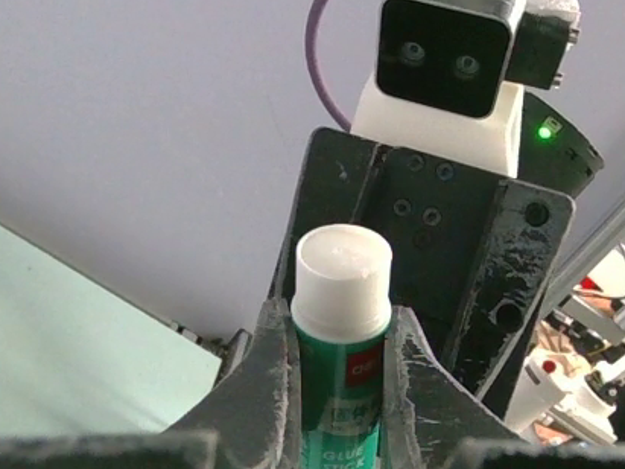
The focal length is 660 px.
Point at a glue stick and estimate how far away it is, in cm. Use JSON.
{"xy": [342, 250], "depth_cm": 12.4}
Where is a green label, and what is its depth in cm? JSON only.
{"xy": [338, 367], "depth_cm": 10.5}
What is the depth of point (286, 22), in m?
0.77
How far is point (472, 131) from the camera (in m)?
0.23
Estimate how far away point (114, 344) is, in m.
0.77
